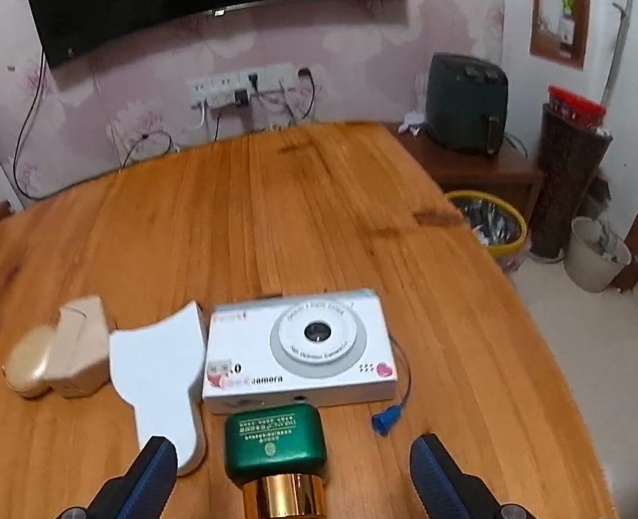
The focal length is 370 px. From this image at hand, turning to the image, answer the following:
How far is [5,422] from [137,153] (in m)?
1.19

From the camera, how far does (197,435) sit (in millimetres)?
140

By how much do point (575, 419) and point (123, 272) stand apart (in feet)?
1.05

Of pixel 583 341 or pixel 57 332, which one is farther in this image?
pixel 583 341

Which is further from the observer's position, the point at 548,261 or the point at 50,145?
the point at 548,261

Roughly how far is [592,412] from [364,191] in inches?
39.15

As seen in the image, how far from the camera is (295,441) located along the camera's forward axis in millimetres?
116

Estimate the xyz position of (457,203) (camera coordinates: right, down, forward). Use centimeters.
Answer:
(40.2, -17.7, 101.7)

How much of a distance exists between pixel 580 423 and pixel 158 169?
17.83 inches

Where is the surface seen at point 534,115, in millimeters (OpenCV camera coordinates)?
(810, -597, 1153)

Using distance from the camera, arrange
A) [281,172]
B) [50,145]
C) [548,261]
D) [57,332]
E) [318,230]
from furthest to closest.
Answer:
[548,261] → [50,145] → [281,172] → [318,230] → [57,332]

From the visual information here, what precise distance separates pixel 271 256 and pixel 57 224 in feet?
0.92

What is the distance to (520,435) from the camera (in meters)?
0.15

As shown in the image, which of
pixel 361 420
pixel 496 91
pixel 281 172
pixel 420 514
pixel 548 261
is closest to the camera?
pixel 420 514

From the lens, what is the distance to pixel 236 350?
0.558 feet

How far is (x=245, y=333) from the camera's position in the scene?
0.583 feet

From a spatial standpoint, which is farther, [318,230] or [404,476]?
[318,230]

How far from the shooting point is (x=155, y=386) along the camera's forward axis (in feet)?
0.51

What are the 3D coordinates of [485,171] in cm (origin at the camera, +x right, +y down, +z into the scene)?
(48.4, -27.8, 98.2)

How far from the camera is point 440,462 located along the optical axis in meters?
0.09

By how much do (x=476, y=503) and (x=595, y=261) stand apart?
134.6 centimetres

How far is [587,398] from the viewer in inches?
31.81

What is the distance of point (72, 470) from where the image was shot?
13.9cm
